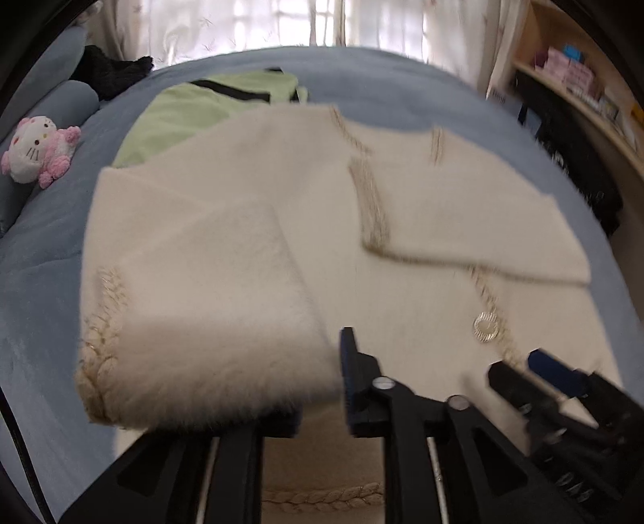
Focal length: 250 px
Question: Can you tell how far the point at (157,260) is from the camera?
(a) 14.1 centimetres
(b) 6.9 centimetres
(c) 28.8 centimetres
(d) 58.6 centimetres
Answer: a

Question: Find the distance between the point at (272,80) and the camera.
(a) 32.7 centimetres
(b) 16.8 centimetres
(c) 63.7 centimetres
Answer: a

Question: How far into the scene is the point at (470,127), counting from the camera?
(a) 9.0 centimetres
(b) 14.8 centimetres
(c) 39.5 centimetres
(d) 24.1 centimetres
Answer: c

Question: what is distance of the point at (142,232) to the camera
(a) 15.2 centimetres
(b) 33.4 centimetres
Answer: a

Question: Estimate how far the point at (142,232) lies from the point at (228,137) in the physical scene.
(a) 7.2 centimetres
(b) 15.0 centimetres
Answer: b

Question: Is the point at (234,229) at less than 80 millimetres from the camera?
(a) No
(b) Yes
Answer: a

